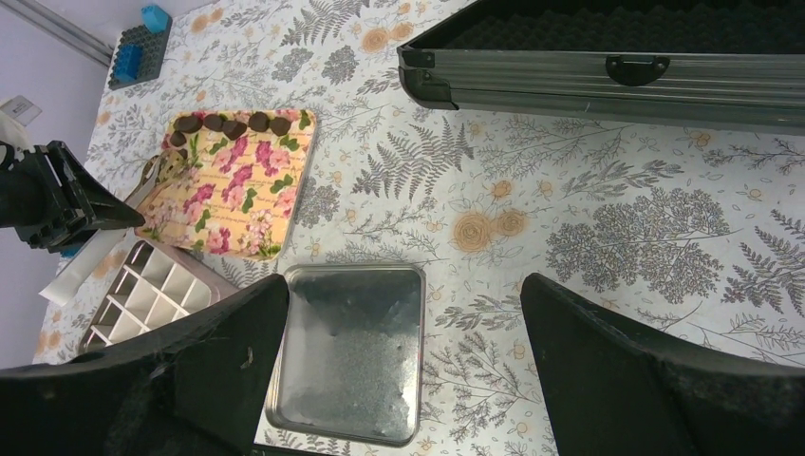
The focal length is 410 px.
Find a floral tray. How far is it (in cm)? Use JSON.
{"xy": [216, 208], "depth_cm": 59.0}
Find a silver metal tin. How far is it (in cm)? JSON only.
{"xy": [345, 382], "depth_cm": 45.2}
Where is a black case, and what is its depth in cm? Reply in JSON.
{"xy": [675, 62], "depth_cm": 23.5}
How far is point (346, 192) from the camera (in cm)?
51.8
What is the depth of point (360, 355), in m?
0.453
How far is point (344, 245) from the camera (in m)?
0.499
